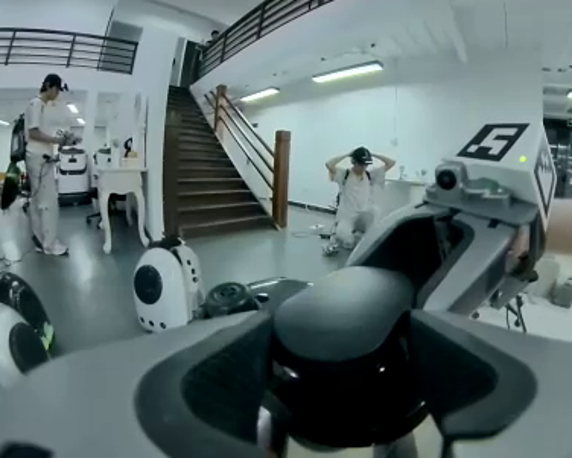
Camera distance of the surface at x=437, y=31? Its depth is about 1.67 meters.
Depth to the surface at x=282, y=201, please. About 2.99 meters.
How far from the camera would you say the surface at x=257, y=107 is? I'd say 5.07 meters.
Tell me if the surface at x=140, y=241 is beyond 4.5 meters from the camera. nope
